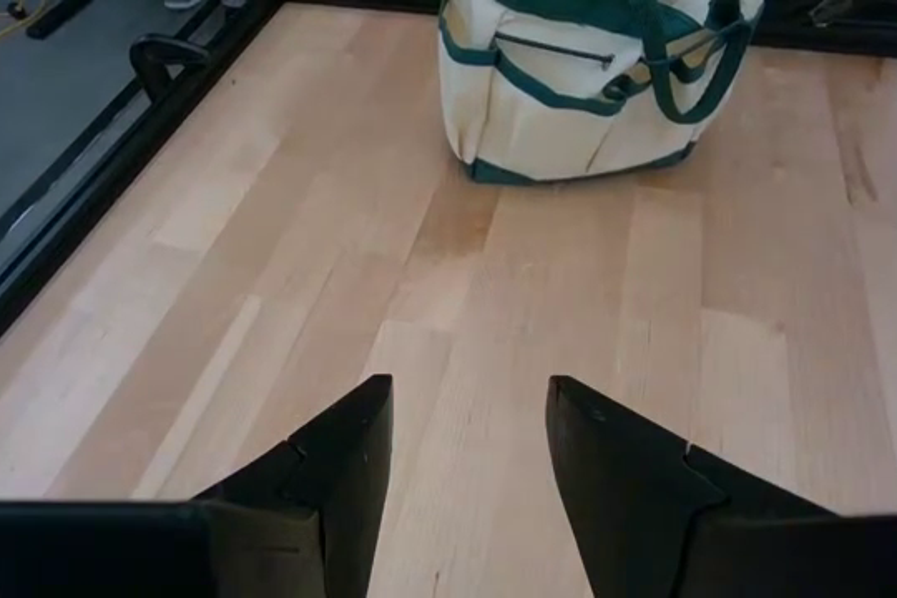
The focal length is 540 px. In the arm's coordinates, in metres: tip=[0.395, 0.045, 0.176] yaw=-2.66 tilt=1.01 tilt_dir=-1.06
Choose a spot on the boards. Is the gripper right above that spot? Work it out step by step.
Boards: pixel (580, 266)
Going straight down, the gripper lands at: (457, 581)
Offset right in the image ~ 0.088 m
Offset up in the image ~ 0.184 m
Image right, in the arm's axes = (cos(yaw), sin(yaw)) = (cos(-2.66), sin(-2.66)) = (-0.886, -0.463)
Image up, in the arm's axes = (-sin(yaw), cos(yaw)) = (0.463, -0.886)
Move = offset right * image right + offset up * image up = 0.088 * (-0.886, -0.463) + 0.184 * (0.463, -0.886) = (0.007, -0.204) m
Target = tip + move = (0.395, 0.045) + (0.007, -0.204) = (0.402, -0.159) m
Length of the move = sqrt(0.007**2 + (-0.204)**2) = 0.204 m
Lined up (within 0.02 m)? 0.204 >= 0.02, so no
